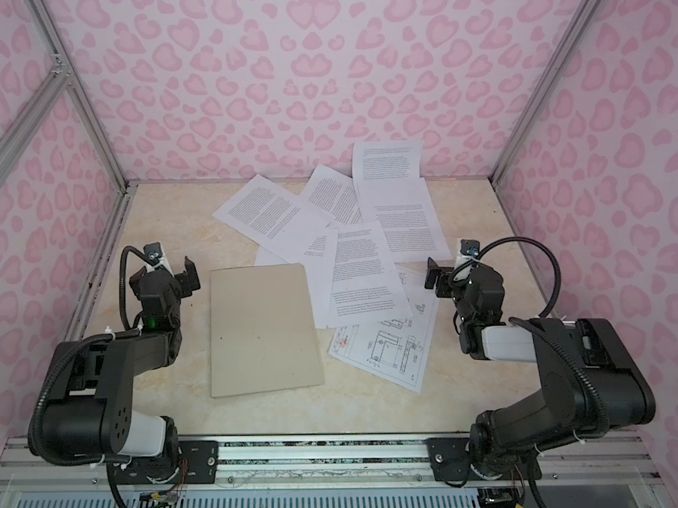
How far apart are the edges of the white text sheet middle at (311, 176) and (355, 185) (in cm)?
14.0
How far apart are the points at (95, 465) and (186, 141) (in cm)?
85.0
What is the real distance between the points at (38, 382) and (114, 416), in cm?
58.8
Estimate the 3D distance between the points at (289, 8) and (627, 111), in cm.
74.0
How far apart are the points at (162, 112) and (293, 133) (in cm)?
36.9
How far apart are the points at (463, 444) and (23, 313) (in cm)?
93.7
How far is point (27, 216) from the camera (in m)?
0.85
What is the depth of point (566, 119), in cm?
95.6
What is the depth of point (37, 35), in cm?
87.2
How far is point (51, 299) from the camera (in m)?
0.94
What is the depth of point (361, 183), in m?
1.21
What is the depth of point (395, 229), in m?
1.11
